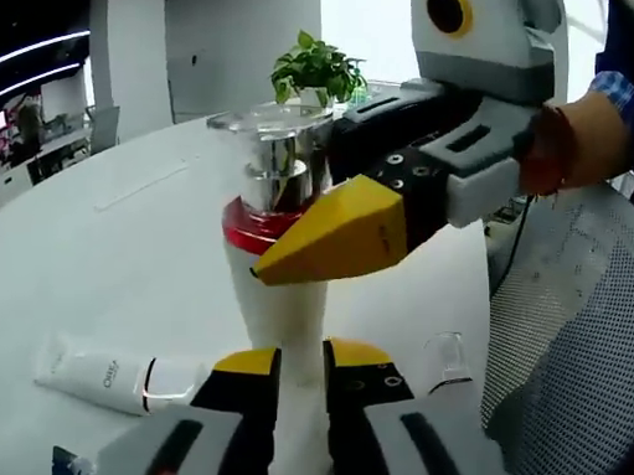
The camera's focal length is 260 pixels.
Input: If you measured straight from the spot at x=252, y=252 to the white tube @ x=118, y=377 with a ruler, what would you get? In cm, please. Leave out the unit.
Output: 14.1
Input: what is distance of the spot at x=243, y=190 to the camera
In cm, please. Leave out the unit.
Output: 8.8
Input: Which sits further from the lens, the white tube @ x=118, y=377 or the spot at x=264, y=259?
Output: white tube @ x=118, y=377
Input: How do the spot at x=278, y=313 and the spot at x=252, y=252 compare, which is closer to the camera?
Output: spot at x=252, y=252
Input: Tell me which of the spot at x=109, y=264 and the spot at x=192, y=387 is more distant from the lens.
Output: spot at x=109, y=264
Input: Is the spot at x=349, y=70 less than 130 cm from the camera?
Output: yep
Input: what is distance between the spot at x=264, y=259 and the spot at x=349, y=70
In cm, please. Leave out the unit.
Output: 114.8
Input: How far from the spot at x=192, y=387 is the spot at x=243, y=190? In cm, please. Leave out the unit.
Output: 12.6
